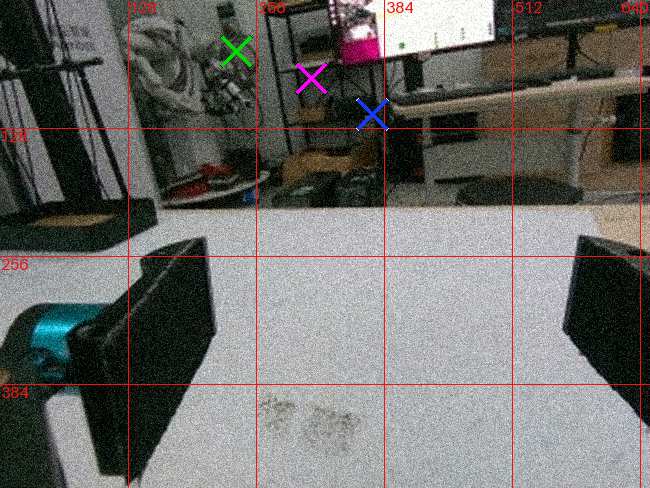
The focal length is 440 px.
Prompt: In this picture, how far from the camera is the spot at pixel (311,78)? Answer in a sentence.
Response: The camera is separated from the spot at pixel (311,78) by 3.47 metres.

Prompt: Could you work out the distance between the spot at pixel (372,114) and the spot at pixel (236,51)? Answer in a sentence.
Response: Measured point to point, the spot at pixel (372,114) and the spot at pixel (236,51) are 1.19 metres apart.

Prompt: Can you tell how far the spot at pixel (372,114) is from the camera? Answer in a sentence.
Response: In camera coordinates, the spot at pixel (372,114) has a depth of 3.02 metres.

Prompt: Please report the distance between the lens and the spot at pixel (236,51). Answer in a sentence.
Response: The depth of the spot at pixel (236,51) is 3.35 metres.

